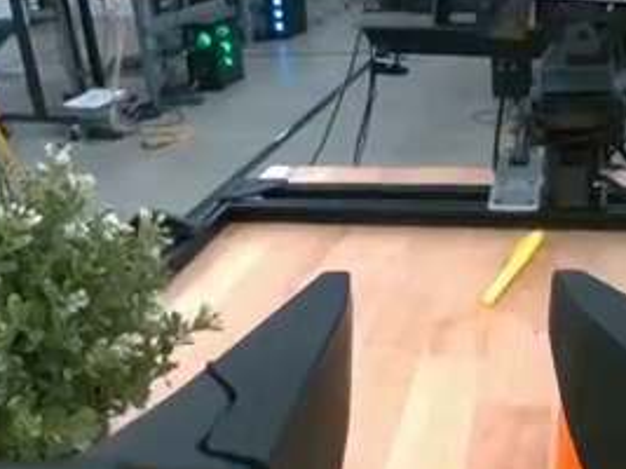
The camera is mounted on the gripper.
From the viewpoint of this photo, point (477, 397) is 51.1 cm away.
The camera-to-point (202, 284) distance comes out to 71.3 cm.
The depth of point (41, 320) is 33.6 cm.
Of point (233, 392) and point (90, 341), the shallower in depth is point (233, 392).
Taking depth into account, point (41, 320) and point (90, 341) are 2.4 cm apart.
